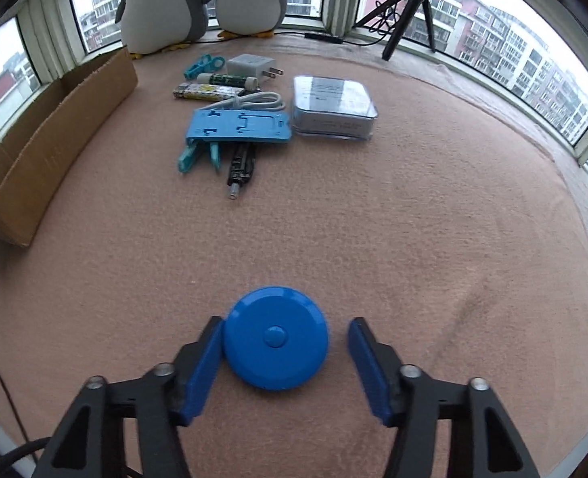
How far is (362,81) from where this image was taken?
0.850 ft

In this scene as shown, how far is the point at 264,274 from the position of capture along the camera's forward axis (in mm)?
136

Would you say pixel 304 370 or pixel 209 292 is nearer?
pixel 304 370

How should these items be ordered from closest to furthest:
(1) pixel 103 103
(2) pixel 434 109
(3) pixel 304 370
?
(3) pixel 304 370 < (1) pixel 103 103 < (2) pixel 434 109

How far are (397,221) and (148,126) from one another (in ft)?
0.776

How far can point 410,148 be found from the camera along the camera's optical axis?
200 millimetres

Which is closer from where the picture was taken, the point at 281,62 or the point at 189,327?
the point at 189,327

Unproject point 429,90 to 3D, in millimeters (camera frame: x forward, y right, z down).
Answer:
(281, 200, -223)

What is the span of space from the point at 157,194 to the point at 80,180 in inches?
4.06

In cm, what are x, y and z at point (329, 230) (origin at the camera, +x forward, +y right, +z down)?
(15.2, 2.2, -0.5)

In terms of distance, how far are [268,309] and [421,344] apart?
0.091 meters

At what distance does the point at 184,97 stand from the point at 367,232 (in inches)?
9.05

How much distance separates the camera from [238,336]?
0.338 ft

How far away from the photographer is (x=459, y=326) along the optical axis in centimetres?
12.7

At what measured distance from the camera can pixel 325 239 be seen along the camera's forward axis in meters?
0.149

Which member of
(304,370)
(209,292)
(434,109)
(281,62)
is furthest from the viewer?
(281,62)

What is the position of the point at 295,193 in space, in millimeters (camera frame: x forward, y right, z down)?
(164, 1, -30)

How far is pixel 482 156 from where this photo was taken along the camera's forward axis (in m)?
0.217

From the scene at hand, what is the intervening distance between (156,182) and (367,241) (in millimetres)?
154

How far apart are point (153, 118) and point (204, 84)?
0.064 metres

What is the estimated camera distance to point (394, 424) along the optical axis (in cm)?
5.9

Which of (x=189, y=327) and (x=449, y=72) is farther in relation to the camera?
(x=449, y=72)

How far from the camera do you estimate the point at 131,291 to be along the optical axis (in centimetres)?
12.5
